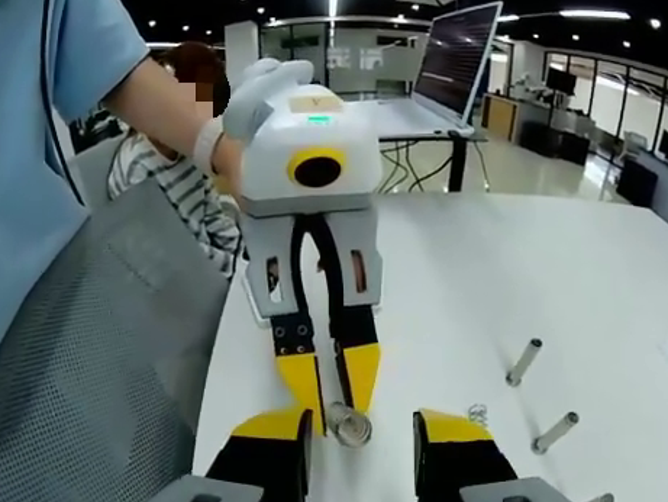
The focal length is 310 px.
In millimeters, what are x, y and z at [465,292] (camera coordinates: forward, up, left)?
(345, -48, -159)

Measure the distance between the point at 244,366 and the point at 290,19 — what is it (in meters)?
6.67

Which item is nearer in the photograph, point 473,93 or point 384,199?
point 473,93

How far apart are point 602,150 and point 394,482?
19.288 ft

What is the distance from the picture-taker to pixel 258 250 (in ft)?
0.56

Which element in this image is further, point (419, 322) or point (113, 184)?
point (113, 184)

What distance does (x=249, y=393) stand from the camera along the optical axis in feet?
0.81

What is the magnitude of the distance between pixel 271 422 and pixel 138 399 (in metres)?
0.20

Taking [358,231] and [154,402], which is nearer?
[358,231]

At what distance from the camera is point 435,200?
1.831 feet

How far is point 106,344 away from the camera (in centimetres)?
19.9

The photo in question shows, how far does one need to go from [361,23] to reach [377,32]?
1.374ft

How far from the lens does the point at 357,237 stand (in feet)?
0.59

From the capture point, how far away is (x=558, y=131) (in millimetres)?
3505

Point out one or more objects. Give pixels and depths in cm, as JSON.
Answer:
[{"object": "open laptop", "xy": [455, 55], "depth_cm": 46.7}]

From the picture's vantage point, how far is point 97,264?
21.8 cm

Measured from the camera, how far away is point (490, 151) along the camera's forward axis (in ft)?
11.94

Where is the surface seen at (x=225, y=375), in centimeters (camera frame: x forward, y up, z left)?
(26.6, -11.6, 10.7)
